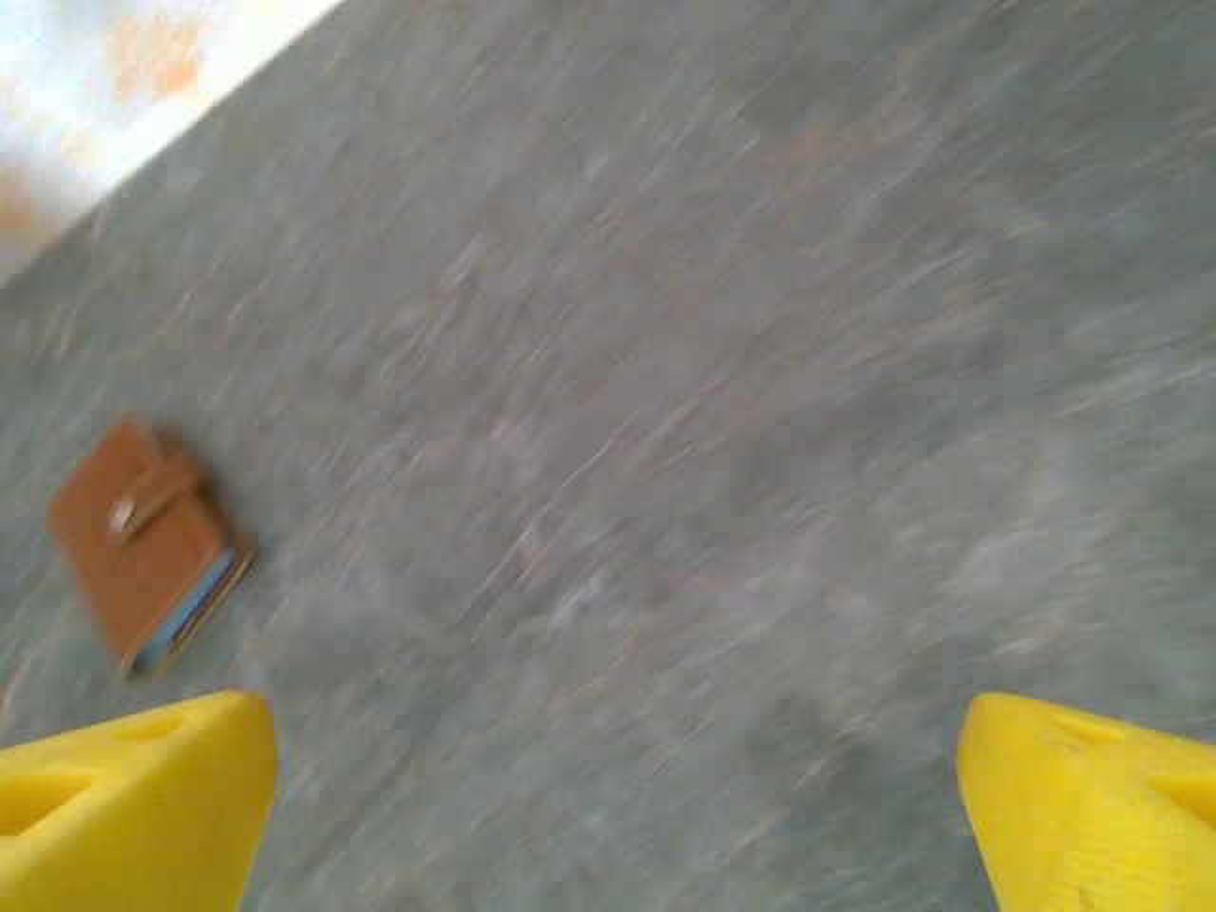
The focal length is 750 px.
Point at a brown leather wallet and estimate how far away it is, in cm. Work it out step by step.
Position in the image: (141, 527)
Edges: (82, 581), (214, 498)
Size in pixels = sqrt((214 - 82)^2 + (581 - 498)^2) = 156 px
True size ≈ 7.3 cm
Distance from the camera = focal length * true size / size in pixels = 750 * 7.3 / 156 = 35.1 cm
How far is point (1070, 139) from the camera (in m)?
0.233
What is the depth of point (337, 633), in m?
0.292
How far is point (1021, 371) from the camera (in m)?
0.220
